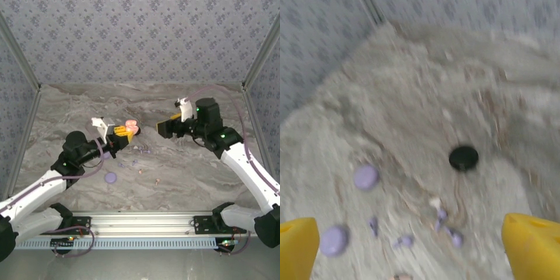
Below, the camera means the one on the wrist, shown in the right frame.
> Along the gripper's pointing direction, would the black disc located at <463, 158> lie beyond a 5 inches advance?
yes
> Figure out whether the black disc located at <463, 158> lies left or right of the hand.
right
